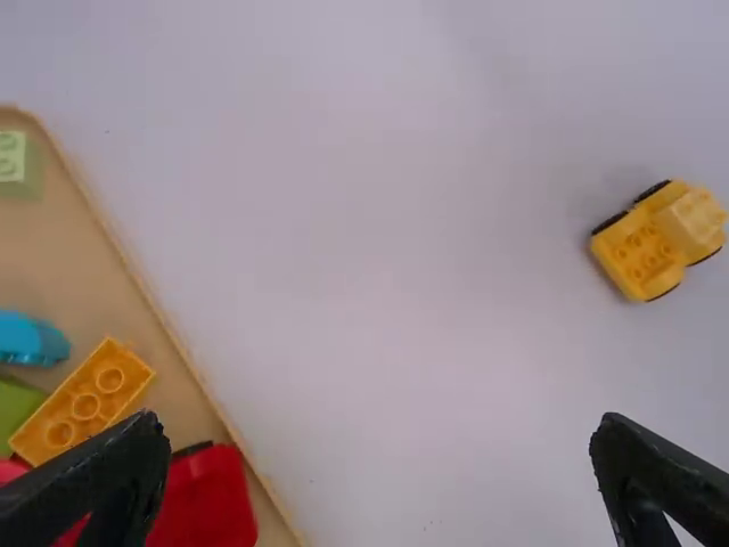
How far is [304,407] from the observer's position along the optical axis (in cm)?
26.1

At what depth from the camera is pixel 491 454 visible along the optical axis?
0.272 meters

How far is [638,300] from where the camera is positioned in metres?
0.300

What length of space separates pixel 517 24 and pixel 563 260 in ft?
0.661

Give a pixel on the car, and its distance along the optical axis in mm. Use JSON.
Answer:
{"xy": [639, 253], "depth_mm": 304}

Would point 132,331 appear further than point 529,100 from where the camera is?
No

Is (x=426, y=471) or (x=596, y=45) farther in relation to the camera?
(x=596, y=45)

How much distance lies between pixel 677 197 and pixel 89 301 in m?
0.384

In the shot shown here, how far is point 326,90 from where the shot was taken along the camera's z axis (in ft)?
1.041

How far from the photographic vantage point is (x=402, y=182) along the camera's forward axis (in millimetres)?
309

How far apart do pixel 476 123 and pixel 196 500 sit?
0.300 meters

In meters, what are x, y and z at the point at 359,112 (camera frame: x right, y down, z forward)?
(-0.011, -0.118, 0.317)

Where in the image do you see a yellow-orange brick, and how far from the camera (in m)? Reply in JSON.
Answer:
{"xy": [82, 401], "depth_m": 0.223}

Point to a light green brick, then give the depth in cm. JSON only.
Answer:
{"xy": [17, 163], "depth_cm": 25.1}

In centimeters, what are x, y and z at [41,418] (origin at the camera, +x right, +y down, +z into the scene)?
(-16.3, 6.9, 21.5)

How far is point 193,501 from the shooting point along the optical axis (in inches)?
8.44

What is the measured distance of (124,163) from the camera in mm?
280

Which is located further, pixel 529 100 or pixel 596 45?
pixel 596 45

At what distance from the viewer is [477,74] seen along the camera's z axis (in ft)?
1.122

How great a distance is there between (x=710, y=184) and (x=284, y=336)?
0.351m
